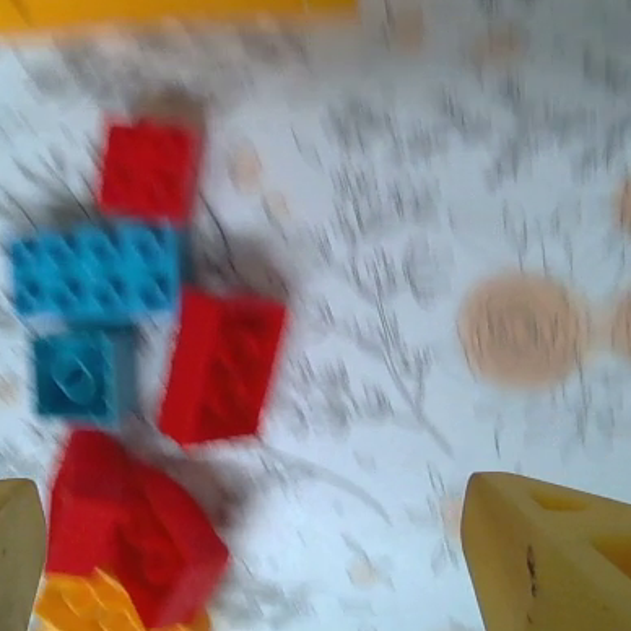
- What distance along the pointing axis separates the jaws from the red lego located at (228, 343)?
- About 10.1 cm, forward only.
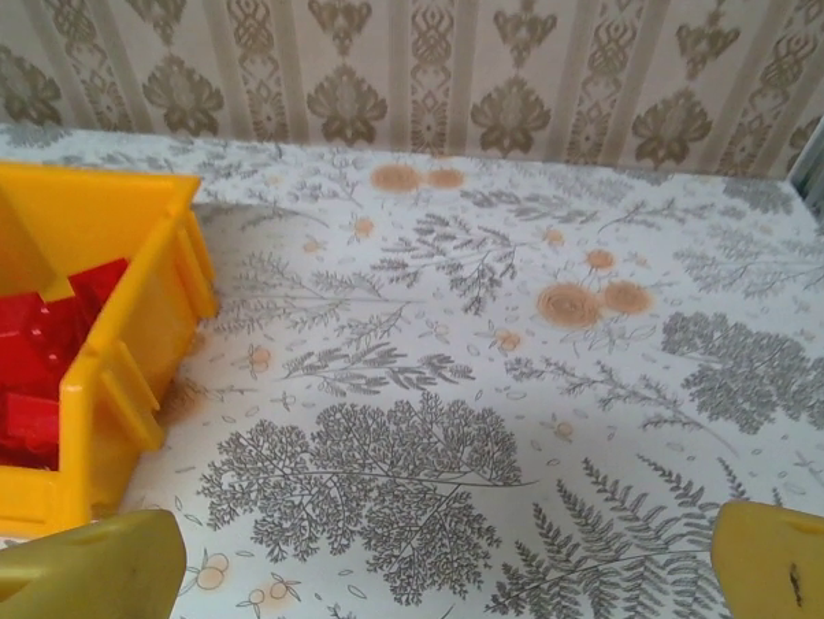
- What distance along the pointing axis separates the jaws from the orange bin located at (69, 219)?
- About 22.6 cm, forward only.
